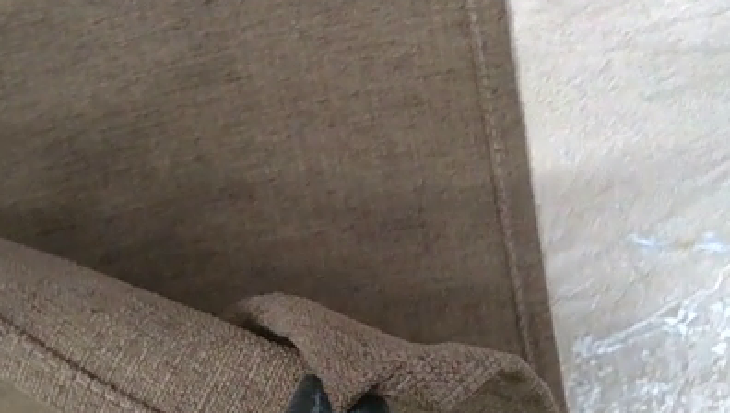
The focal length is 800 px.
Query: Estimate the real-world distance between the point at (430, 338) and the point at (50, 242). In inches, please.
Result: 4.6 inches
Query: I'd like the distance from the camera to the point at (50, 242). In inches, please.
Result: 9.5 inches
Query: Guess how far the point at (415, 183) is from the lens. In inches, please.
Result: 8.9 inches
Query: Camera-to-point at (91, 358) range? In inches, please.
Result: 6.2 inches
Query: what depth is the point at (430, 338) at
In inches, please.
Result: 9.1 inches
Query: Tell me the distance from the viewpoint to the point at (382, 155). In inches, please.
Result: 8.9 inches
